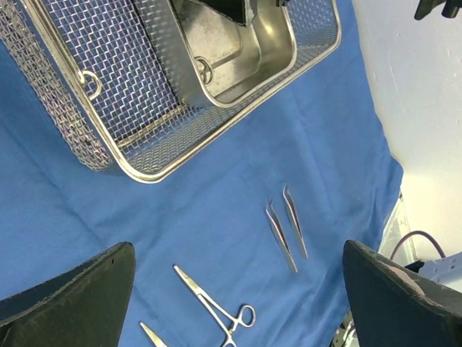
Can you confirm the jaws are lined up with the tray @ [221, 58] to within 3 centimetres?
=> No.
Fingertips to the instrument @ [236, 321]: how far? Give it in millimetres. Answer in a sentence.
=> From the fingertips, the distance to the instrument @ [236, 321] comes to 280 millimetres.
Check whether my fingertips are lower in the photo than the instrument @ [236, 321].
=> No.
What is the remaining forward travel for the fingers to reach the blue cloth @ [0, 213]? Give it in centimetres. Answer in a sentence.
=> The forward distance from the fingertips along the approach axis to the blue cloth @ [0, 213] is 6.1 centimetres.
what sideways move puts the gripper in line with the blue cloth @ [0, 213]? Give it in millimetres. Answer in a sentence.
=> Compared with the fingertips, the blue cloth @ [0, 213] sits off to the side by 153 millimetres left.
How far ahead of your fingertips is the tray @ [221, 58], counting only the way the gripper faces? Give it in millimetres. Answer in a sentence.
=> Only counting the approach direction, the tray @ [221, 58] is forward of the fingertip plane by 267 millimetres.
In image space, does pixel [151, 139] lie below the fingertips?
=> No.
